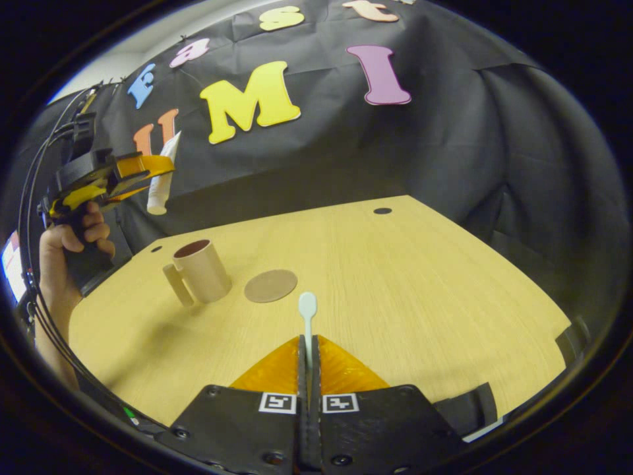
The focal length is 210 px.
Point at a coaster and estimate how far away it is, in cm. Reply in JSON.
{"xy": [270, 285], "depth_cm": 30.7}
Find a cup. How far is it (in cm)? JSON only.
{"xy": [202, 269], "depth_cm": 27.0}
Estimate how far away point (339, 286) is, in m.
0.274
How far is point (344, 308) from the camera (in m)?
0.233
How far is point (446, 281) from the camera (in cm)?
22.7
